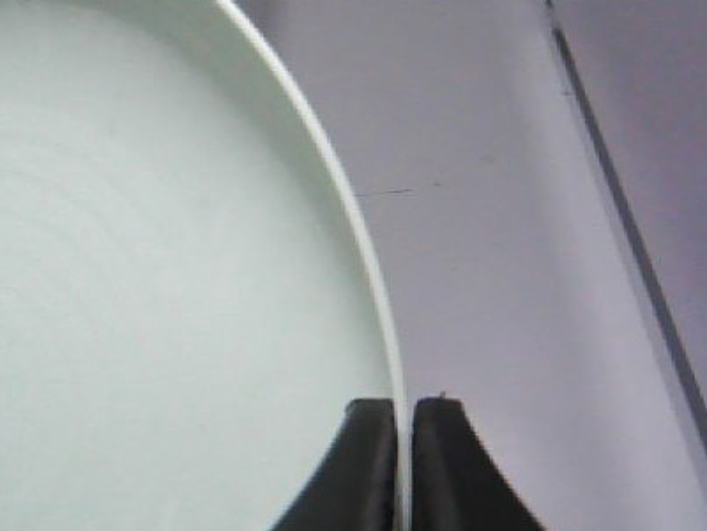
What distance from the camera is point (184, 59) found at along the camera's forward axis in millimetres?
165

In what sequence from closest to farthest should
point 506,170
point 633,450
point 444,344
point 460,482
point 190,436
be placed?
1. point 460,482
2. point 190,436
3. point 633,450
4. point 444,344
5. point 506,170

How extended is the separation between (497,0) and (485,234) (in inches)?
38.14

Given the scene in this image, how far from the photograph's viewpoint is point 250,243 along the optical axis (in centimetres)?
16.1

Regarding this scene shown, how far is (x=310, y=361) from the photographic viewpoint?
15.5cm

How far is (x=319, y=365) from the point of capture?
154 millimetres

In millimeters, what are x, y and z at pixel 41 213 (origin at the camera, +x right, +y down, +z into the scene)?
(-57, -10, 164)

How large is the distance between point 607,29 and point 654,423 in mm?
670

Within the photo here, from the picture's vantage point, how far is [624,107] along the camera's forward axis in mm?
1377

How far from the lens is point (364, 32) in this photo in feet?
6.50

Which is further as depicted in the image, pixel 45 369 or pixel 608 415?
pixel 608 415

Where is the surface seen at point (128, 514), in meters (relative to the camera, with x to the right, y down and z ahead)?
(-0.039, 0.043, 0.156)

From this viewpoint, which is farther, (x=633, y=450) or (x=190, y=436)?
(x=633, y=450)

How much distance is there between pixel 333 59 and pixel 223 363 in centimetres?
183.9

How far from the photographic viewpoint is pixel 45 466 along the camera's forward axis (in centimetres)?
16.0

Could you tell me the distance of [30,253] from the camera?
0.16m

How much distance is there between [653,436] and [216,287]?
44.08 inches

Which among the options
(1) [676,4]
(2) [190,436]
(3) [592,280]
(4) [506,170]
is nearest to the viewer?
(2) [190,436]

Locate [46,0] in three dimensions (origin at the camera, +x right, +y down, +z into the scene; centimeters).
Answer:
(-5.7, -5.0, 16.8)

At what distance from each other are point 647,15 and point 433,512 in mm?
1192

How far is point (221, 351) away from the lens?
0.16m

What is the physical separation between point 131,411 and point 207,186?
0.139ft
